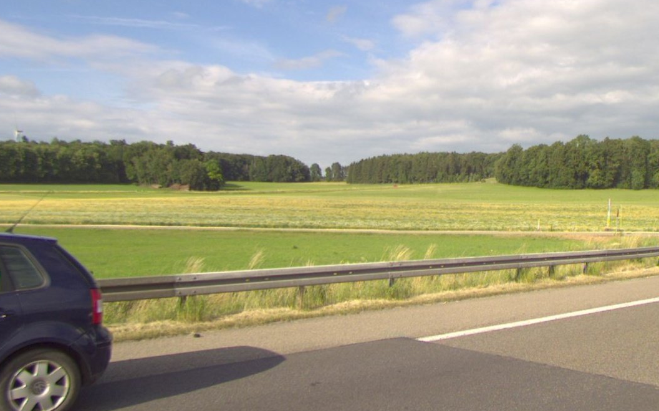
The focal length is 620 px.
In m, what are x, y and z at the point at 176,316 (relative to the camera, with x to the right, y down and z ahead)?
(-2.17, 1.55, 9.30)

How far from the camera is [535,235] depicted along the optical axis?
5898 centimetres

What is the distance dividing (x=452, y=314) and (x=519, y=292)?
3.40 metres

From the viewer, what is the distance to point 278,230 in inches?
2646

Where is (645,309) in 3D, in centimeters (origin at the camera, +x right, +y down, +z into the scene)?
(536, 171, 988)

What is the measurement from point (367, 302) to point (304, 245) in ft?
130

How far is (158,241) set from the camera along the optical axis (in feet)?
184

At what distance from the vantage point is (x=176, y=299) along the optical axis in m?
9.36

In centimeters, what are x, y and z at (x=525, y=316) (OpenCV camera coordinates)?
(315, 172, 961)

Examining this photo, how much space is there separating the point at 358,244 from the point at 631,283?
126 feet

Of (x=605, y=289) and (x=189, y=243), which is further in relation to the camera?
(x=189, y=243)

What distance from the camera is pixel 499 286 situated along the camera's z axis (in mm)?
12942

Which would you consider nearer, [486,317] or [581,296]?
[486,317]

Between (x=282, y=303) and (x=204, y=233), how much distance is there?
2284 inches

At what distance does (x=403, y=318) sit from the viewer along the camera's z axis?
944 centimetres

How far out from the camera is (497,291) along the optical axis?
12446 millimetres

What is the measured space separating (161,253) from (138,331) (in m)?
36.0

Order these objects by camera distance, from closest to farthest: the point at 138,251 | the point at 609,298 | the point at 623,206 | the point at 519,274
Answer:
the point at 609,298 < the point at 519,274 < the point at 138,251 < the point at 623,206

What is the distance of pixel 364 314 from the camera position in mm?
9958

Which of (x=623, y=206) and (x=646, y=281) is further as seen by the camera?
(x=623, y=206)

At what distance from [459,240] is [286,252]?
20.2 m

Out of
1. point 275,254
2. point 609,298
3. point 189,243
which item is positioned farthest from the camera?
point 189,243

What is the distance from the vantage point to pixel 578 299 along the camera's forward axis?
37.1ft
